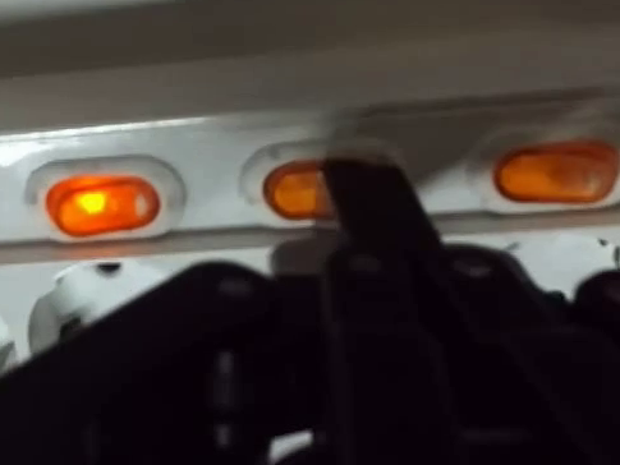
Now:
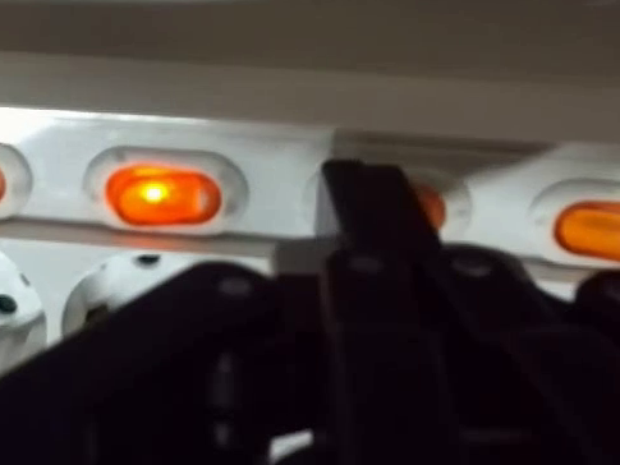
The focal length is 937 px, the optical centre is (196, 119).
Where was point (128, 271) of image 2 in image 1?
hidden
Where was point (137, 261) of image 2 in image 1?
hidden
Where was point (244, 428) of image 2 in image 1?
on the gripper
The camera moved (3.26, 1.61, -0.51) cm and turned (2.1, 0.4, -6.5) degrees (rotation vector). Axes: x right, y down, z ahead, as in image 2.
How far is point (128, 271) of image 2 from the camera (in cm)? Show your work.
Same point in image 1: hidden, so can't triangulate
Estimated depth ≈ 18.6 cm
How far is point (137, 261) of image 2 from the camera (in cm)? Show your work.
Same point in image 1: hidden, so can't triangulate
Estimated depth ≈ 18.5 cm
